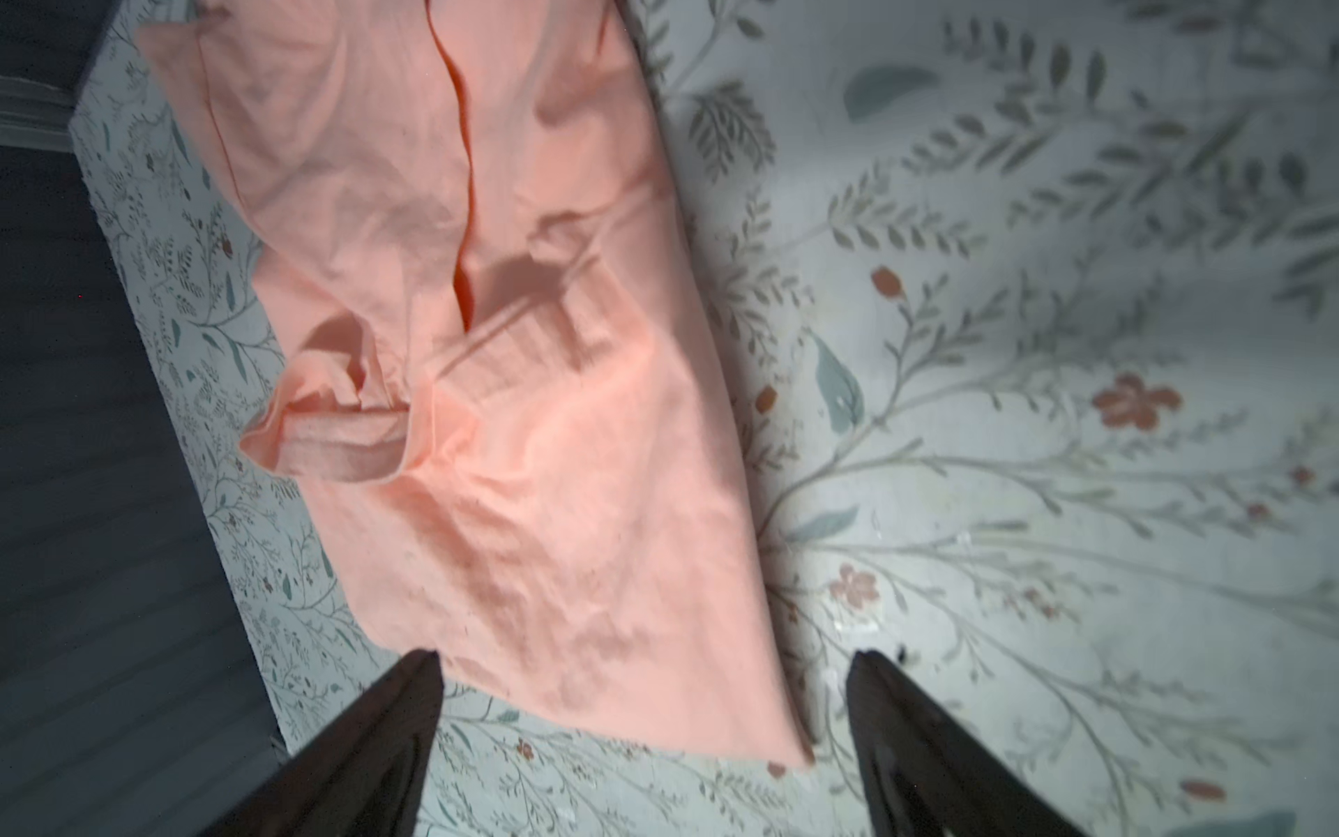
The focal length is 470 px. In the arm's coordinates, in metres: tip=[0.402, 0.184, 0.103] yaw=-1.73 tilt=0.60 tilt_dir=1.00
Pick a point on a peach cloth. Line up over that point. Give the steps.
Peach cloth: at (495, 423)
Where the gripper would land: (755, 527)
Error right in the image ≈ -0.111 m
Error up in the image ≈ 0.020 m
Image right, in the arm's axes = (cos(yaw), sin(yaw)) = (cos(-1.73), sin(-1.73)) = (-0.159, -0.987)
Image up, in the arm's axes = (-sin(yaw), cos(yaw)) = (0.987, -0.159)
Move = error right × image right + error up × image up = -0.111 × (-0.159, -0.987) + 0.020 × (0.987, -0.159) = (0.037, 0.106) m
New position = tip + move = (0.402, 0.184) + (0.037, 0.106) = (0.439, 0.290) m
Distance to move = √(0.037² + 0.106²) = 0.112 m
Lined up before the move (within 0.02 m)? 0.112 ≥ 0.02, so no
